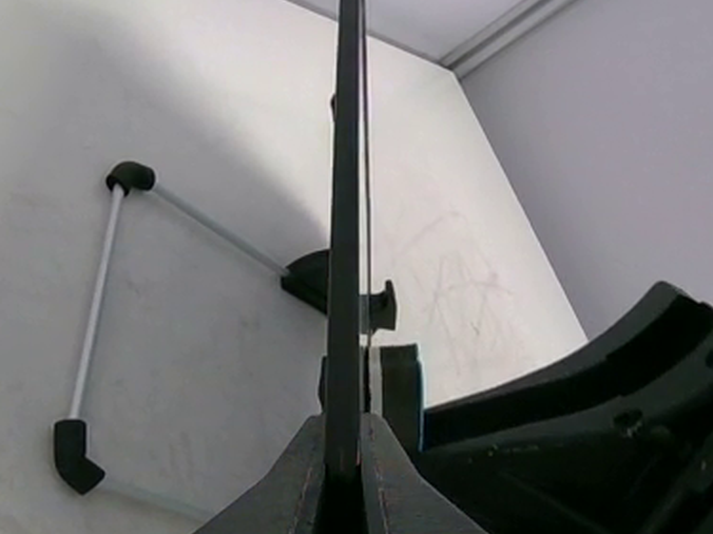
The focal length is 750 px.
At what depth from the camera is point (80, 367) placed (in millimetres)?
269

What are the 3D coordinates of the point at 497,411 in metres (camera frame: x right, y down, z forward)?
(0.053, 0.055, 0.278)

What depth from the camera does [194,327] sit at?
330mm

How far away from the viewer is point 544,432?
0.808 ft

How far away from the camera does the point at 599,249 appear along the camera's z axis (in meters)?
0.854

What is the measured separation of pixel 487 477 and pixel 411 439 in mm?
29

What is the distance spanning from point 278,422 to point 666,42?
2.219ft

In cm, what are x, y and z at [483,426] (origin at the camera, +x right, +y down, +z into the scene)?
(4.8, 6.1, 27.8)

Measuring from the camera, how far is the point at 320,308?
41.3 cm

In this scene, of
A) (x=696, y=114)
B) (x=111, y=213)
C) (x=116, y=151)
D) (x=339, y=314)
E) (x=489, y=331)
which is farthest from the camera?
(x=696, y=114)

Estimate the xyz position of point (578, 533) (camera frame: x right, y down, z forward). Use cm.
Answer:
(7.6, 9.0, 24.5)

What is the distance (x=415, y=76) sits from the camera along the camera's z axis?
30.27 inches

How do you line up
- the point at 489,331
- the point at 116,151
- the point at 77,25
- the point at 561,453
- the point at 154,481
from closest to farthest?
the point at 561,453
the point at 154,481
the point at 116,151
the point at 77,25
the point at 489,331

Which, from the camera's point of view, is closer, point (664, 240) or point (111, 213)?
point (111, 213)

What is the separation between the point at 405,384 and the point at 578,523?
0.075m

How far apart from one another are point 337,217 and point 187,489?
0.563 feet

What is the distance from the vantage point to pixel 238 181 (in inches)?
16.40

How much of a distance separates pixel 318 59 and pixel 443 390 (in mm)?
272

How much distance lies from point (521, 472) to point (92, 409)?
0.153 meters

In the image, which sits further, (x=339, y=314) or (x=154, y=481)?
(x=154, y=481)

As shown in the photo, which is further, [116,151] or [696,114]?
[696,114]

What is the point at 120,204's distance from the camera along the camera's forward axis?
328 mm

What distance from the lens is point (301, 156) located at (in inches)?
19.24
